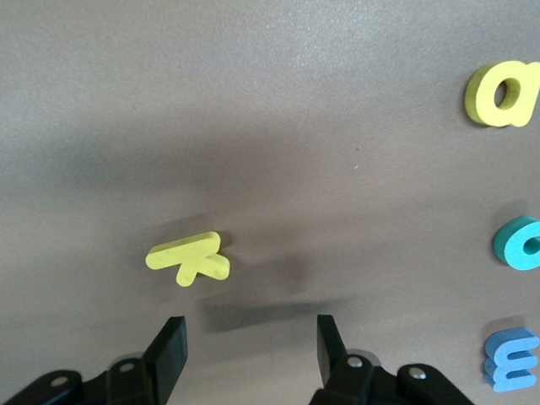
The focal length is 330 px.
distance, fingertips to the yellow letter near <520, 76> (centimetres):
16.0
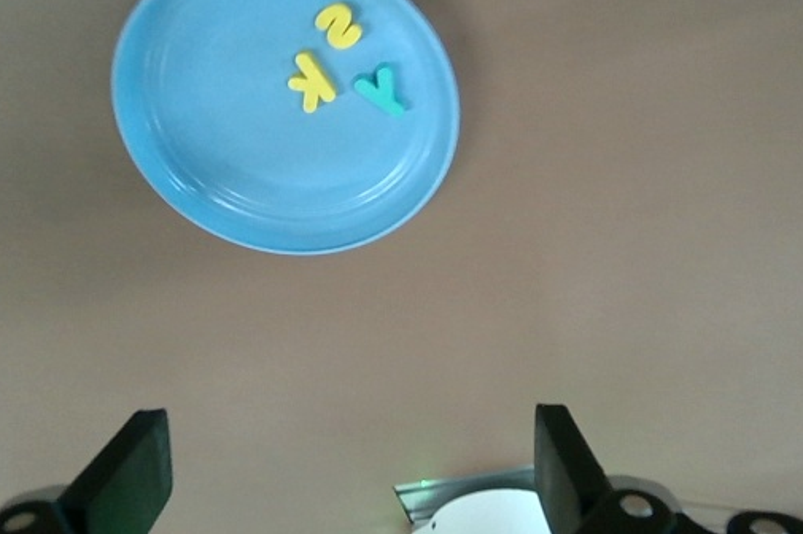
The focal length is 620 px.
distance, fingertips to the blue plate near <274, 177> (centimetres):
25.3
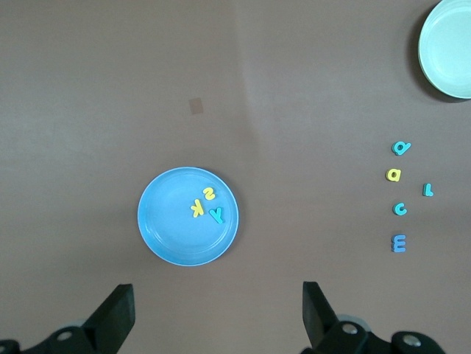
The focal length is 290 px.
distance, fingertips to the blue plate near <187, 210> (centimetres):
42.1
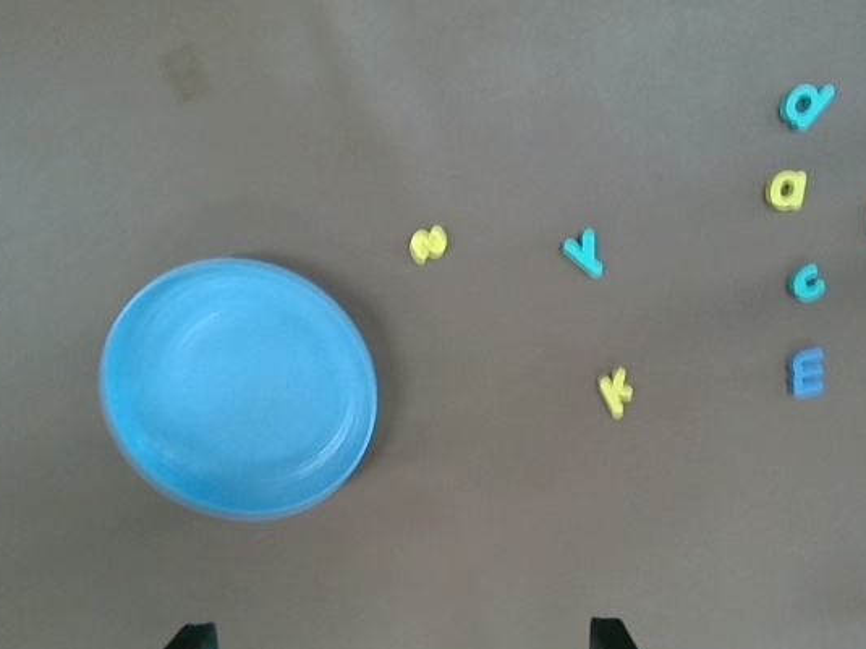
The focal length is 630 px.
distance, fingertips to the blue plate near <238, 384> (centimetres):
34.9
